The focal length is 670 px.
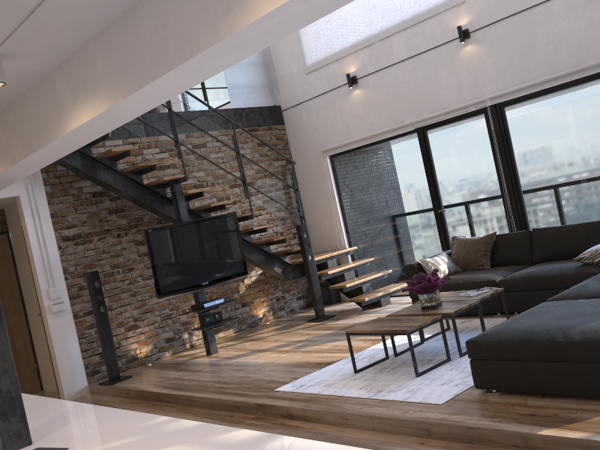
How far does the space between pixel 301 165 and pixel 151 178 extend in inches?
92.7

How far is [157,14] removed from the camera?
359 cm

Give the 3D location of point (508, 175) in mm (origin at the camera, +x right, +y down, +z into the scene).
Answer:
(2274, -545, 7262)

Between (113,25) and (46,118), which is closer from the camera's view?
(113,25)

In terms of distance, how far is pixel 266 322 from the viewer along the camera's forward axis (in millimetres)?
8962

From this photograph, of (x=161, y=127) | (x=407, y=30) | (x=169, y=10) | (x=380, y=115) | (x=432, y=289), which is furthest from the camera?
(x=380, y=115)

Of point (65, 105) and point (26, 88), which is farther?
point (26, 88)

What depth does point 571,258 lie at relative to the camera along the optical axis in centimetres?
628

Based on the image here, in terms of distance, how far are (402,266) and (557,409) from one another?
200 inches

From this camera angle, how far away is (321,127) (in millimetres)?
9170

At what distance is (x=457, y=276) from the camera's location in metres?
6.66

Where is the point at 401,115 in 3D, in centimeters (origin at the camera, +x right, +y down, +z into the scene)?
(124, -134, 814)

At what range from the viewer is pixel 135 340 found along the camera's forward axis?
772 centimetres

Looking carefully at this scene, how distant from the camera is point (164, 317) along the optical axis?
8.01m

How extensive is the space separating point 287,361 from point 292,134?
168 inches

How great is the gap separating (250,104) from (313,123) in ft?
3.03

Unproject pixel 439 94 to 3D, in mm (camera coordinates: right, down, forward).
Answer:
(1611, -1515, 7697)

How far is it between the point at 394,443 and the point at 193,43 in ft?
8.19

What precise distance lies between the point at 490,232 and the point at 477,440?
434 centimetres

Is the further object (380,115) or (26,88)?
(380,115)

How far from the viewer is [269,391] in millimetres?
5265

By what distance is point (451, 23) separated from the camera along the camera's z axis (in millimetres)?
7422

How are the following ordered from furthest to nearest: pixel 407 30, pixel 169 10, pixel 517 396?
1. pixel 407 30
2. pixel 517 396
3. pixel 169 10
